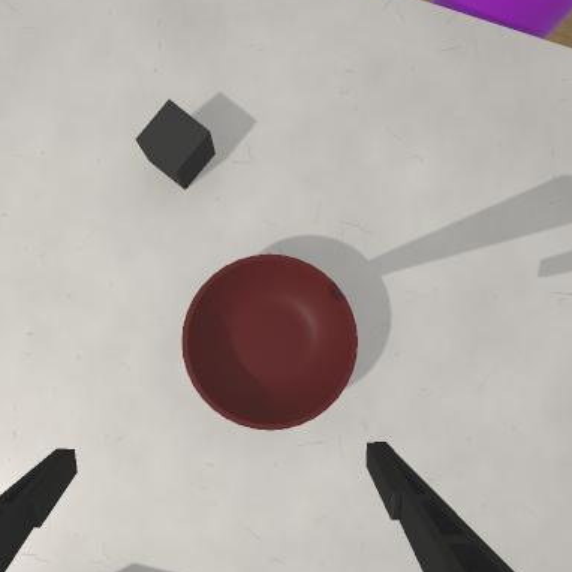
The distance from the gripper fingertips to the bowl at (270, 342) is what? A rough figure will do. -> Around 0.13 metres
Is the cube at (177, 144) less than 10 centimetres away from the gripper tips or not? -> No
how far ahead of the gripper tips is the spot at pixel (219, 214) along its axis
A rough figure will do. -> Around 0.15 metres
